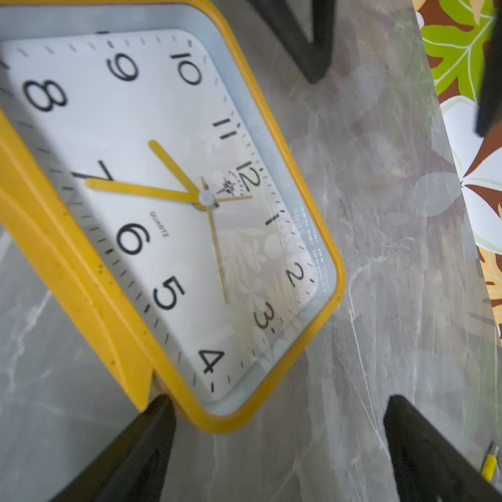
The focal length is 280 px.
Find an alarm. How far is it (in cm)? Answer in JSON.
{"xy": [120, 149], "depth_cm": 11.3}
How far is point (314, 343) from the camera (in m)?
0.18
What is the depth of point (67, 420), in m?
0.10
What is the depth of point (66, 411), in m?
0.10
